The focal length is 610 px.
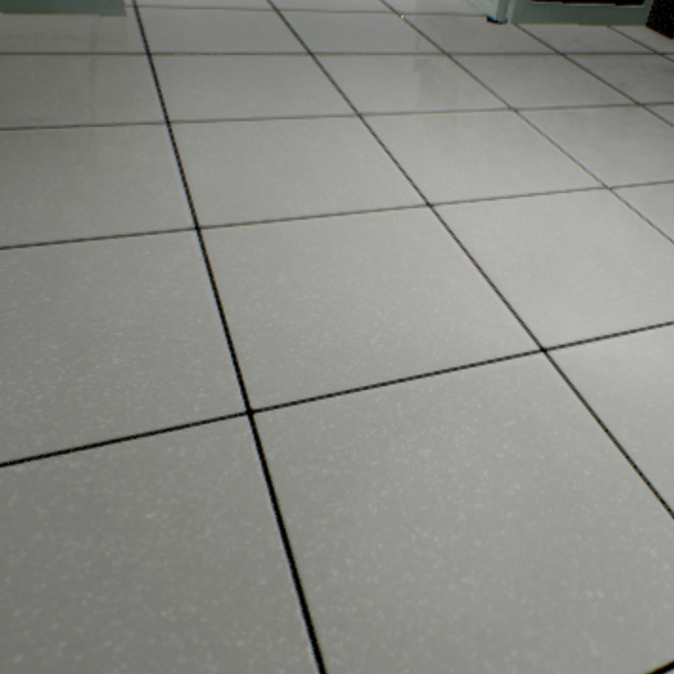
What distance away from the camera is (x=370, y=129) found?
165 centimetres

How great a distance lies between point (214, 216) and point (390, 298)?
42 cm

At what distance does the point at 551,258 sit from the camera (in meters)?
1.22

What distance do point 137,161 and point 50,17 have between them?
3.49 ft

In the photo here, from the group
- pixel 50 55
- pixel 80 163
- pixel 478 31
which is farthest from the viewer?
pixel 478 31

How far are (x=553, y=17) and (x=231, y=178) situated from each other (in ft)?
6.54

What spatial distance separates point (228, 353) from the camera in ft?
3.23

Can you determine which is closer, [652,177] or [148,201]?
[148,201]

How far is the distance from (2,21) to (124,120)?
0.83 metres

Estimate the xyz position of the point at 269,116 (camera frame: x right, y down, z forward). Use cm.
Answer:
(-17, -59, 168)

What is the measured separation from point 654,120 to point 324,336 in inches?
59.4

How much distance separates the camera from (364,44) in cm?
220

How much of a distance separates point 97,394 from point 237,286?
0.31m

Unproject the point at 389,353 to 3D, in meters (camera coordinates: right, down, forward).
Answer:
(0.09, 0.03, 0.99)

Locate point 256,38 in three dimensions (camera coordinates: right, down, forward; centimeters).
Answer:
(-26, -102, 216)

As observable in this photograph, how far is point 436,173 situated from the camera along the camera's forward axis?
1.49 meters

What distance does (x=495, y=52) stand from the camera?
226 centimetres

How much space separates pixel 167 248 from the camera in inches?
47.0

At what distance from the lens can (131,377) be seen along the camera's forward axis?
37.1 inches

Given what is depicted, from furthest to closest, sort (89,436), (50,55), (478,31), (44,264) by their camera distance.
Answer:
1. (478,31)
2. (50,55)
3. (44,264)
4. (89,436)

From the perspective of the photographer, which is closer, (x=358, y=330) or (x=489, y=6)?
(x=358, y=330)

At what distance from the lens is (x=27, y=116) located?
5.20 ft
